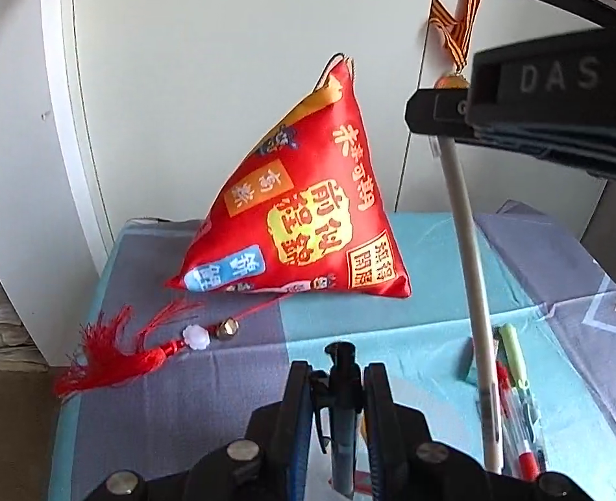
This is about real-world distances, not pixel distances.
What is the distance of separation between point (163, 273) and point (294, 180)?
17.3cm

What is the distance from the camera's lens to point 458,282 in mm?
377

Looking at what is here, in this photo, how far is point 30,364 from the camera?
81.5cm

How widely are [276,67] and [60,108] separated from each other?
31.9 cm

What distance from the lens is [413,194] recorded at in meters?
0.700

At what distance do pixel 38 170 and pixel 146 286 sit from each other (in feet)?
1.072

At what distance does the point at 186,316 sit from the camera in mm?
326

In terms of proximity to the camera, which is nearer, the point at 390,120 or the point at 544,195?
the point at 390,120

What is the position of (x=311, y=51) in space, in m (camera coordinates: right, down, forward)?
(0.000, -0.285, 0.520)

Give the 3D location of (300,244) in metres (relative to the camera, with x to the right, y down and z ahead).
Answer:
(-0.006, -0.004, 0.285)

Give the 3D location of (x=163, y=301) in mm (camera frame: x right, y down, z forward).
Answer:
(-130, 44, 340)

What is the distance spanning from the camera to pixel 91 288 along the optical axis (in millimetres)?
638

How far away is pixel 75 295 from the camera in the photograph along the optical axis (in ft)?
2.113

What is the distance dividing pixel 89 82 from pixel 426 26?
503 mm

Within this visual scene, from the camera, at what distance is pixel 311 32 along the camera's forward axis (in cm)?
50.3

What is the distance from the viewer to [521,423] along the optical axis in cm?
24.3

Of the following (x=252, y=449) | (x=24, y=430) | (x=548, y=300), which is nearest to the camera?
(x=252, y=449)

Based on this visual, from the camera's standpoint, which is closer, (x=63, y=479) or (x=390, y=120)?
(x=63, y=479)

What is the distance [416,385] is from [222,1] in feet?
1.690

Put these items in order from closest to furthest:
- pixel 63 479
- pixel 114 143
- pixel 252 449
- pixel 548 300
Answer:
pixel 252 449
pixel 63 479
pixel 548 300
pixel 114 143

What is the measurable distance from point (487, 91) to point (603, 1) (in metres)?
0.791

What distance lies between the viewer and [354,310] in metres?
0.342

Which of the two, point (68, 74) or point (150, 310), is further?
point (68, 74)
